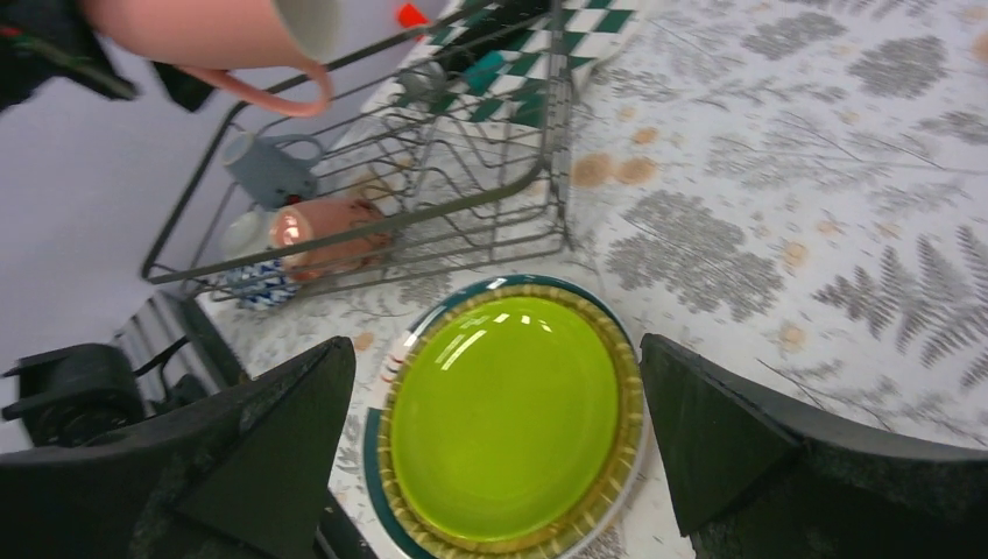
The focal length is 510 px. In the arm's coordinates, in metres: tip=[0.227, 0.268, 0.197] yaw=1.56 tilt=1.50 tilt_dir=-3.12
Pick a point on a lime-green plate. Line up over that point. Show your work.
Lime-green plate: pixel (506, 407)
Going straight down, the gripper lands at: (628, 473)
Offset right in the image ≈ -0.072 m
Offset up in the image ≈ 0.051 m
Image right, in the arm's axes = (cos(yaw), sin(yaw)) = (cos(1.56), sin(1.56)) = (0.011, 1.000)
Image up, in the arm's axes = (-sin(yaw), cos(yaw)) = (-1.000, 0.011)
Move = offset right × image right + offset up × image up = -0.072 × (0.011, 1.000) + 0.051 × (-1.000, 0.011) = (-0.052, -0.071) m
New position = tip + move = (0.227, 0.268) + (-0.052, -0.071) = (0.175, 0.197) m
Distance to move = √((-0.052)² + (-0.071)²) = 0.088 m
Already lined up (within 0.02 m)? 0.088 ≥ 0.02, so no
